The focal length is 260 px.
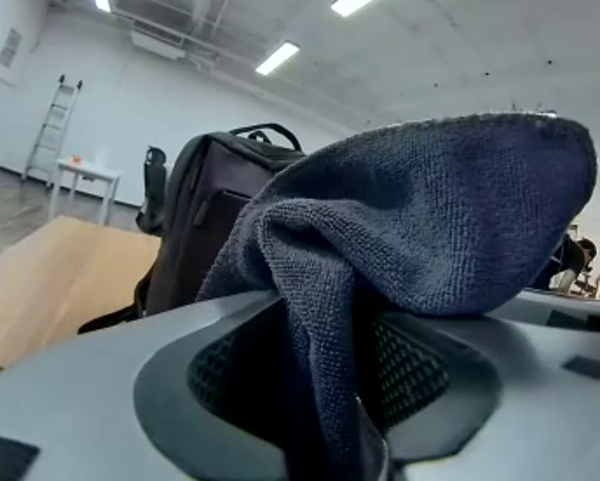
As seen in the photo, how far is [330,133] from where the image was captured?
533.9 centimetres

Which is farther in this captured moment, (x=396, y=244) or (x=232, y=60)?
(x=232, y=60)

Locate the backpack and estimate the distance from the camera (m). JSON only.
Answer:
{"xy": [197, 223], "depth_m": 0.363}

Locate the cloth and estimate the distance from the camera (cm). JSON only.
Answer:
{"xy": [419, 237], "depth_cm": 8.0}

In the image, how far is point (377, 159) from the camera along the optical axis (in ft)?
0.278

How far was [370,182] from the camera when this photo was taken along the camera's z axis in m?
0.088

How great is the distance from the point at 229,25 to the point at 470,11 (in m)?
3.805

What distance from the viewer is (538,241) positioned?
0.059m

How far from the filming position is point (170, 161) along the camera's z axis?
4.245m

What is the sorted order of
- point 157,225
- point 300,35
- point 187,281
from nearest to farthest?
point 187,281
point 157,225
point 300,35

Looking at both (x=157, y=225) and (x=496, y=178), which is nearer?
(x=496, y=178)

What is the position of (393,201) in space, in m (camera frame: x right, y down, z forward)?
(0.031, -0.012, 0.084)

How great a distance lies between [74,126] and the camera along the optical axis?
339.9 centimetres

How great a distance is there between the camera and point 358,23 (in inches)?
113.27

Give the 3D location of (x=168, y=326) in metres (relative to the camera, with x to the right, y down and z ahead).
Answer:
(-0.038, 0.027, 0.076)

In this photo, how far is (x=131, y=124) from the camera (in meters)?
3.791

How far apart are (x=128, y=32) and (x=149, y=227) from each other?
3.822 meters

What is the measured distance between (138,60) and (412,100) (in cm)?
550.4

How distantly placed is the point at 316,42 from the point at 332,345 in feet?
15.902
